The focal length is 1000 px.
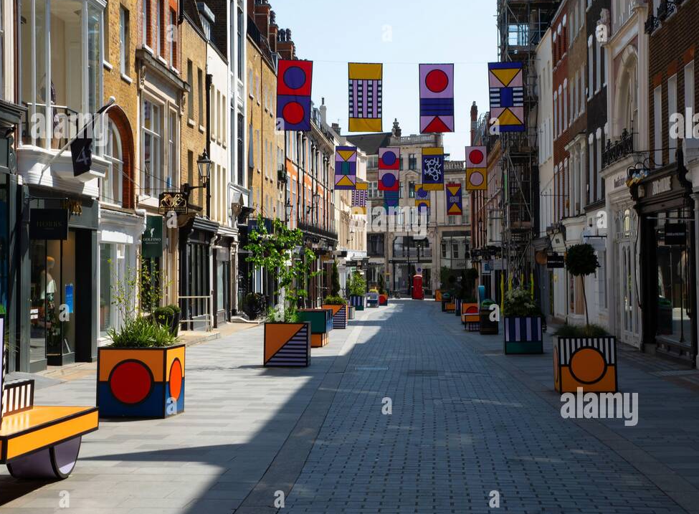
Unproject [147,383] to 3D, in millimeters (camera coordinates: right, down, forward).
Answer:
(-2711, 1703, 13503)

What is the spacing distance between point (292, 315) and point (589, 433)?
1126cm

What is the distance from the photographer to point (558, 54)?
4207cm

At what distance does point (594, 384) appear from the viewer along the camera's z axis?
51.2 ft

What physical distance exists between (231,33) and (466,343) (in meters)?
20.4

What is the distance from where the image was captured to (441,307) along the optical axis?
6894cm

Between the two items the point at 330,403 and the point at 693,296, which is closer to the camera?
the point at 330,403

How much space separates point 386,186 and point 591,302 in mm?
17580

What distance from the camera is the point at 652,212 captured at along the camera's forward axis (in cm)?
2400

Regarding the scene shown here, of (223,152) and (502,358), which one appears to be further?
(223,152)

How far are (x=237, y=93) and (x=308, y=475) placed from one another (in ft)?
123

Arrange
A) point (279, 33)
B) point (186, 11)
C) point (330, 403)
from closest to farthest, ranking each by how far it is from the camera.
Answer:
point (330, 403)
point (186, 11)
point (279, 33)

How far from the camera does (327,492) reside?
879 centimetres

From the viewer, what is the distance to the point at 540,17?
172 ft

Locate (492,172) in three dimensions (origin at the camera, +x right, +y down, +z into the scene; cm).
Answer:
(1025, -608, 7126)

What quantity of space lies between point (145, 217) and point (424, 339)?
9.90 meters

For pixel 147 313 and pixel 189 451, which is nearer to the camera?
pixel 189 451

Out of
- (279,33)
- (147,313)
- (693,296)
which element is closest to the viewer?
(693,296)

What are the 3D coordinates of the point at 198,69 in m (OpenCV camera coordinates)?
(-5.60, -6.93, 37.16)

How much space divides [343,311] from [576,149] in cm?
1109

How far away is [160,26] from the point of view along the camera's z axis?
31.0 metres

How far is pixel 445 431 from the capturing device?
1247cm

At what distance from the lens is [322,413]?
14.1 meters
